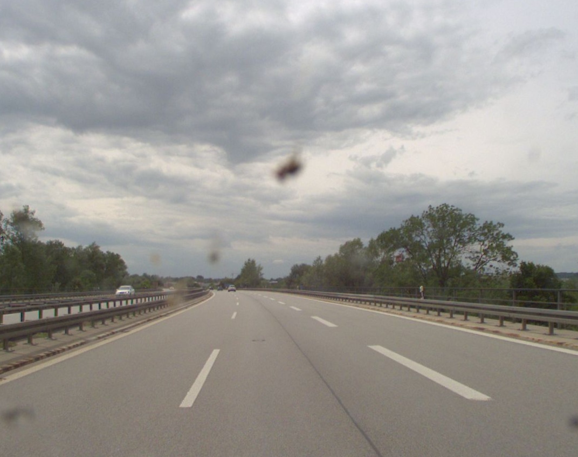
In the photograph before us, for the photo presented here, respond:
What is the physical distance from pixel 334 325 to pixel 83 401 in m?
12.5

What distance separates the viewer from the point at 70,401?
6511 mm

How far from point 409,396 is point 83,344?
9.86 metres

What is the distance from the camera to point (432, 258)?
217 feet

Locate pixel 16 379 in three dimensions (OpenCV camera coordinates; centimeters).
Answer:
(-461, 250, 834)

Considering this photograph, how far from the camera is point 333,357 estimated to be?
1033 centimetres

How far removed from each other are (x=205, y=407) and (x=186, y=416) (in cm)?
54

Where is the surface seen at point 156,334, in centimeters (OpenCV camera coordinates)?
(-426, 335, 1618)

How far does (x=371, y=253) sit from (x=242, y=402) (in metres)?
73.2

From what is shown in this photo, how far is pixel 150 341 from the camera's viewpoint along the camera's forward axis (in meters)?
14.0

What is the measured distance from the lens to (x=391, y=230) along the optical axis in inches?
2754

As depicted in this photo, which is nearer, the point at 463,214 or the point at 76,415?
the point at 76,415

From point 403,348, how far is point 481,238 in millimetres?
58672

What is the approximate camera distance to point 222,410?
6.03 meters

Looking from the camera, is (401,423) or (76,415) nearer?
(401,423)

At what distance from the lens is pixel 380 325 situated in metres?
17.9

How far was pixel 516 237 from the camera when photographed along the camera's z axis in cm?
6418

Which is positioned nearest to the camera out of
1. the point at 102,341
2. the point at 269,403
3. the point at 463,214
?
the point at 269,403

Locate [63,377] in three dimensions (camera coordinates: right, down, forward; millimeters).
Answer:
(-3786, 2470, 8326)

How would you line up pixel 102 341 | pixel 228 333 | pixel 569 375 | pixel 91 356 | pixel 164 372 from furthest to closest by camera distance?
1. pixel 228 333
2. pixel 102 341
3. pixel 91 356
4. pixel 164 372
5. pixel 569 375

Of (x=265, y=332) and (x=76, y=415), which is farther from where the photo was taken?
(x=265, y=332)

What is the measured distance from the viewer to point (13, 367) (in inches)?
380

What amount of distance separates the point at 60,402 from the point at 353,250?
7195cm
